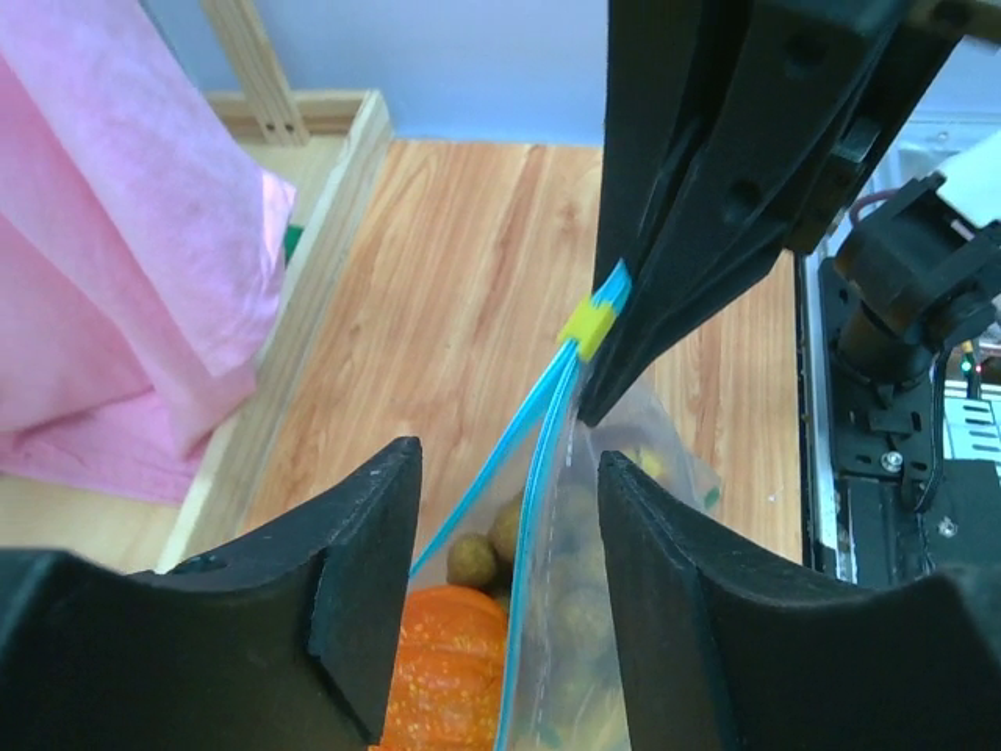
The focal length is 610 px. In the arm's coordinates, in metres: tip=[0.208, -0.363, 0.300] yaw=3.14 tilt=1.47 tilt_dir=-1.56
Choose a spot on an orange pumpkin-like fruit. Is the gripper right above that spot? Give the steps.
Orange pumpkin-like fruit: at (454, 629)
Going straight down, the gripper lands at: (578, 664)
Error right in the image ≈ -0.058 m
Error up in the image ≈ 0.001 m
Image right, in the arm's axes = (cos(yaw), sin(yaw)) = (cos(3.14), sin(3.14)) = (-1.000, 0.002)
Image up, in the arm's axes = (-sin(yaw), cos(yaw)) = (-0.002, -1.000)
Move = error right × image right + error up × image up = -0.058 × (-1.000, 0.002) + 0.001 × (-0.002, -1.000) = (0.058, -0.001) m
Target = tip + move = (0.208, -0.363) + (0.058, -0.001) = (0.266, -0.364) m
Length of the move = √(0.058² + (-0.001)²) = 0.058 m
Lined up (within 0.02 m)? 0.058 ≥ 0.02, so no
